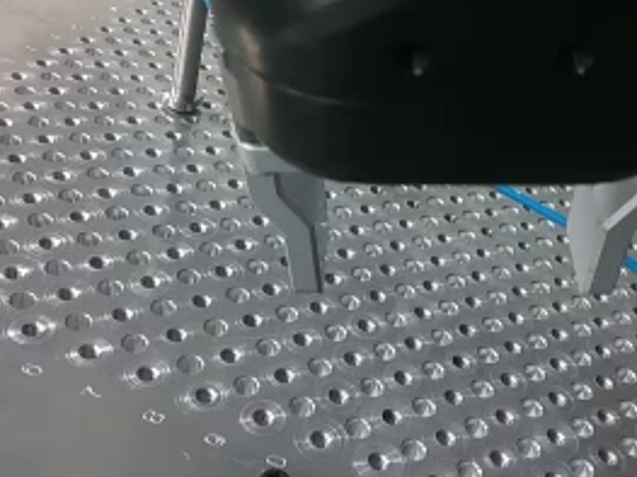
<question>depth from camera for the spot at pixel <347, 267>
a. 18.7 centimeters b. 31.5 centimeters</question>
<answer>b</answer>
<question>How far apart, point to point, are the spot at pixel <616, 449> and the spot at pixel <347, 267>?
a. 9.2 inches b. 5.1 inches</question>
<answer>b</answer>
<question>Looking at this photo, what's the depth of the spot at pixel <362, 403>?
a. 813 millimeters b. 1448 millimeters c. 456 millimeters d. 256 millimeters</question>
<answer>d</answer>
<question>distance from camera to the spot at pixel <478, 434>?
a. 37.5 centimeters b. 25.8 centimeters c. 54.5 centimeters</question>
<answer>b</answer>
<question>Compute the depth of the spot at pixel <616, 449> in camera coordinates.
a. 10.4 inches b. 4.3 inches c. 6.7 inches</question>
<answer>a</answer>
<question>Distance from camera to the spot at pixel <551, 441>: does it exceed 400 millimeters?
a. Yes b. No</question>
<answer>b</answer>
